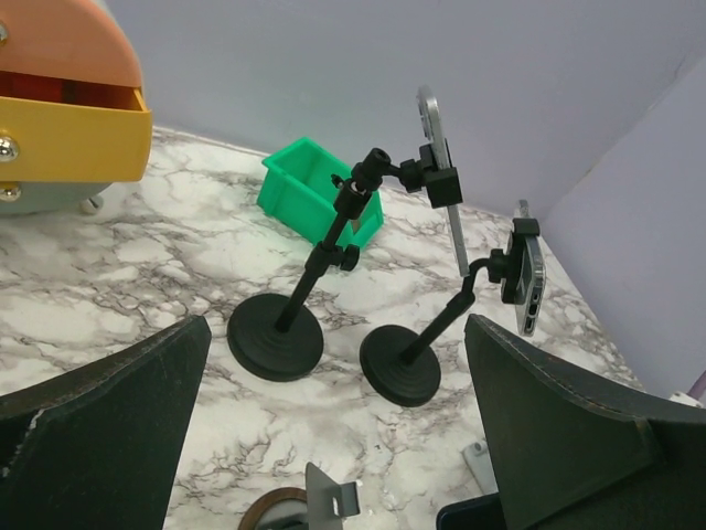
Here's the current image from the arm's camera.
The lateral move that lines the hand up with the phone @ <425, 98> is 54 millimetres to the right.
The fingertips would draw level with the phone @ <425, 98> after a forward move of 196 millimetres.
